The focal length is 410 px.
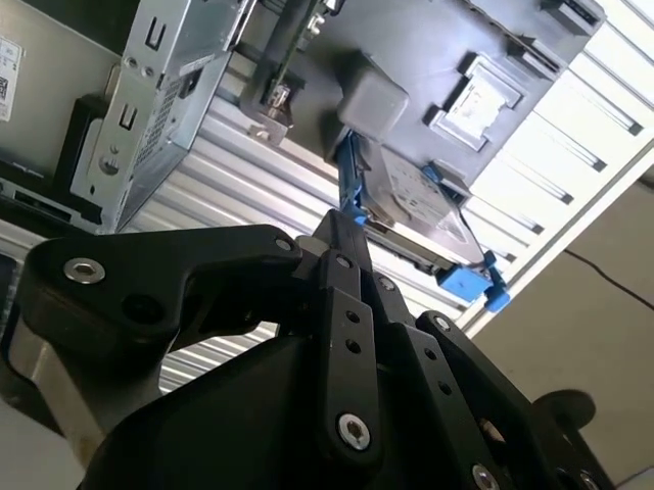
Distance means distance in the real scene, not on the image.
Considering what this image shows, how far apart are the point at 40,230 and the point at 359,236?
0.171 m

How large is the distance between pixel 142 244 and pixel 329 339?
44 mm

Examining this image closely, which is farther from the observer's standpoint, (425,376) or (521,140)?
(521,140)

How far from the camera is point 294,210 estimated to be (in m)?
0.392

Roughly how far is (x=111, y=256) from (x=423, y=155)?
0.318 meters

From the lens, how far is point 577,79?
0.334 m

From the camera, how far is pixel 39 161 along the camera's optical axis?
202 millimetres

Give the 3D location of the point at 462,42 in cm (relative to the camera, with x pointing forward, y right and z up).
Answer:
(31.0, 10.5, 15.6)

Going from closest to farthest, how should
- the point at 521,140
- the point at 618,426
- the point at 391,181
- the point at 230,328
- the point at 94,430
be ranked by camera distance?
1. the point at 94,430
2. the point at 230,328
3. the point at 391,181
4. the point at 521,140
5. the point at 618,426

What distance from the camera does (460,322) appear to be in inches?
18.48

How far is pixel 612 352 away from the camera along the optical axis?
1.640 meters

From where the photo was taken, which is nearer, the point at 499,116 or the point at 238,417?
the point at 238,417

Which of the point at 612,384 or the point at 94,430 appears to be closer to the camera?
the point at 94,430

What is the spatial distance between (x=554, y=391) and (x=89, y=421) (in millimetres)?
2083

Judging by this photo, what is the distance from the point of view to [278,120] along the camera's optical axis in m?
0.230

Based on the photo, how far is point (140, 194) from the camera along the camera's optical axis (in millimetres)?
264

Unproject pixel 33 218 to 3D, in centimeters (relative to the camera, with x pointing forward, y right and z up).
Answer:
(20.6, -15.1, 1.3)

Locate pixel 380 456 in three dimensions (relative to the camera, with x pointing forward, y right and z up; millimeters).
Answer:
(60, 8, -32)

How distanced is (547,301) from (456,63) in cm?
141.9

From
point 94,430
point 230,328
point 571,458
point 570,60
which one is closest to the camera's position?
point 94,430

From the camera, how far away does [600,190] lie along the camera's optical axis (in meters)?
0.390

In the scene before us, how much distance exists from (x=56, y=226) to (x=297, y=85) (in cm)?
19.8

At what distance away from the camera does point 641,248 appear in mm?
1365
